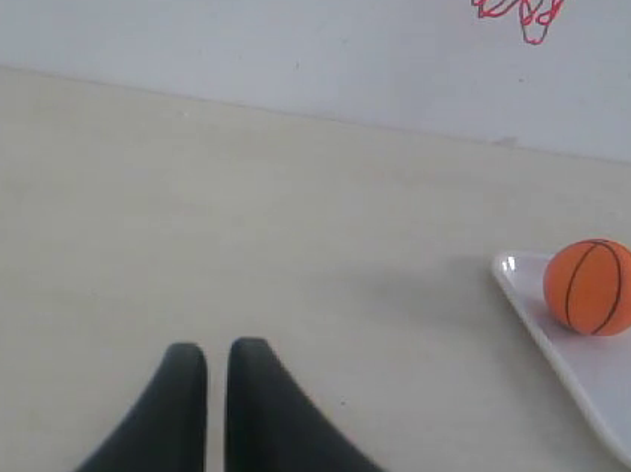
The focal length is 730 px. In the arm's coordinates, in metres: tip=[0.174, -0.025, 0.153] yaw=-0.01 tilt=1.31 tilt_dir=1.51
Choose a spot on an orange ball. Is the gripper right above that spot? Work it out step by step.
Orange ball: pixel (595, 287)
Spot straight below the gripper: below the image
Offset right in the image ≈ 0.260 m
Offset up in the image ≈ 0.267 m
Image right, in the arm's axes = (cos(yaw), sin(yaw)) = (cos(-0.01), sin(-0.01)) = (1.000, -0.010)
Image up, in the arm's axes = (-sin(yaw), cos(yaw)) = (0.010, 1.000)
Move = offset right × image right + offset up × image up = 0.260 × (1.000, -0.010) + 0.267 × (0.010, 1.000) = (0.263, 0.264) m
Goal = tip + move = (0.174, -0.025) + (0.263, 0.264) = (0.437, 0.239) m
Length of the move = √(0.263² + 0.264²) = 0.373 m
Lined up (within 0.02 m)? 0.373 ≥ 0.02, so no
